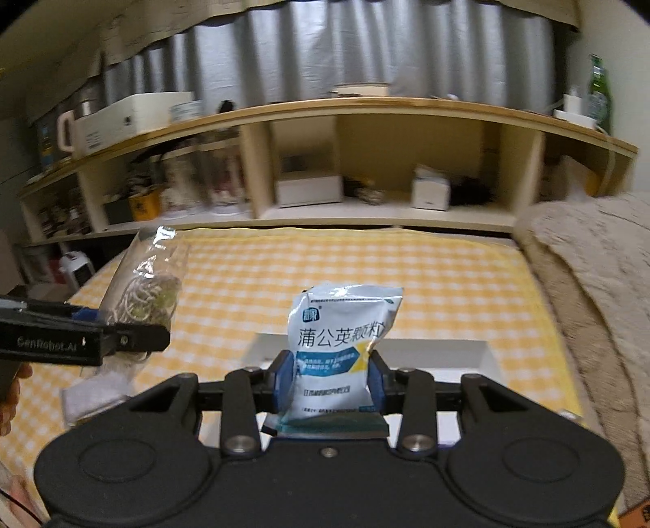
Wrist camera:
* **the surface at [401, 73]–the surface at [554, 156] distance:** 547 mm
* **the surface at [252, 311]/the surface at [554, 156] closer to camera:** the surface at [252, 311]
* **3D dist the surface at [252, 311] to the surface at [577, 256]:** 564 mm
